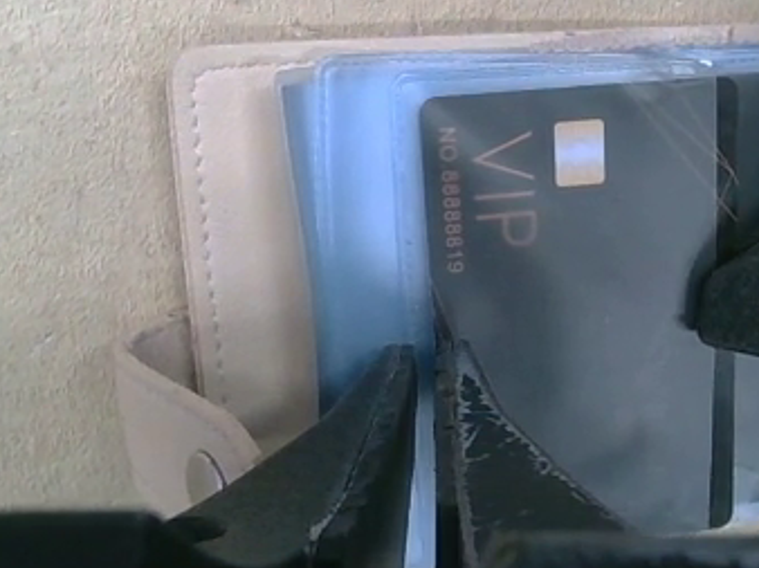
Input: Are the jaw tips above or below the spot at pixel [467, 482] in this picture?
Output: above
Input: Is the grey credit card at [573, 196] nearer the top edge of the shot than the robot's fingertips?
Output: yes
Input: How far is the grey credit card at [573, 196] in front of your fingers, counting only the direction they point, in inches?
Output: 0.8in
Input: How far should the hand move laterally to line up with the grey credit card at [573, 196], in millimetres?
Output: right 26mm
